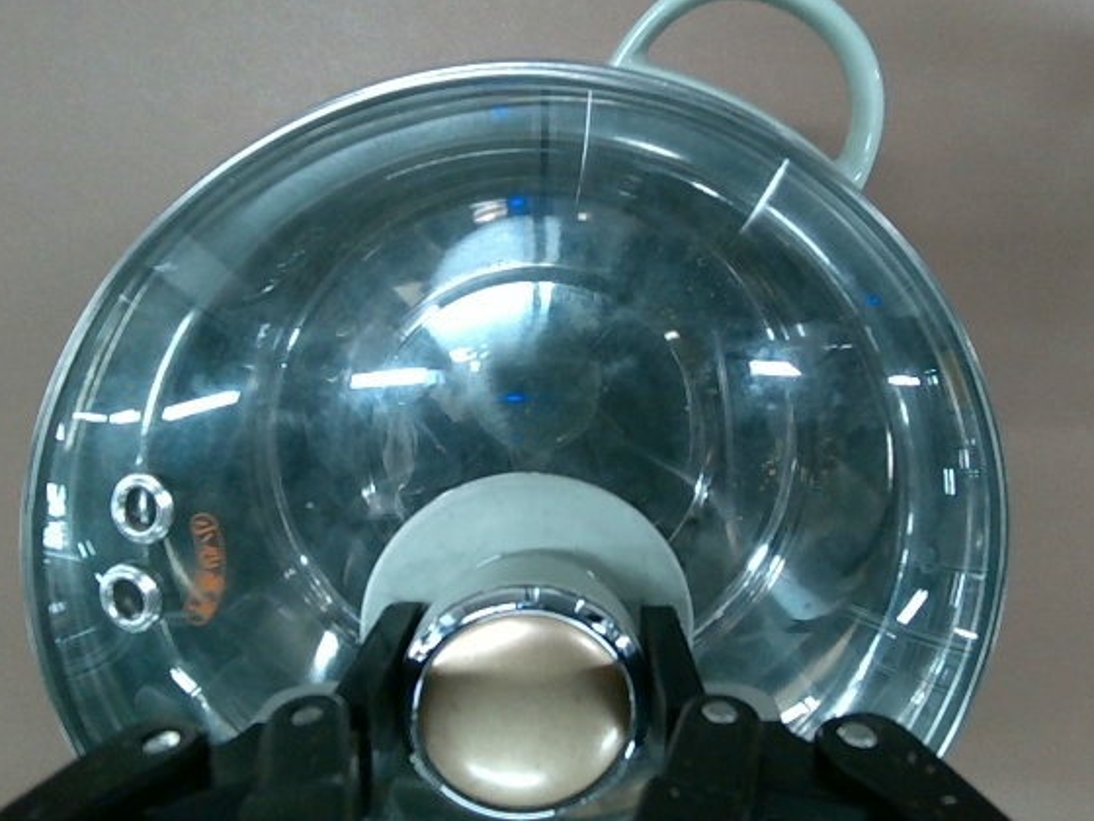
Q: In three-dimensional space, how far apart are the lid @ column 534, row 331 and the metal knob @ column 526, row 714? Tell me briefly.
A: Looks like 10.8 cm.
Q: Tell me: the metal knob or the lid, which is nearer the camera? Tell me briefly.
A: Going with the metal knob.
Q: How wide is the metal knob where the fingers would close on it? Tell me briefly.
A: Probably around 3.8 cm.
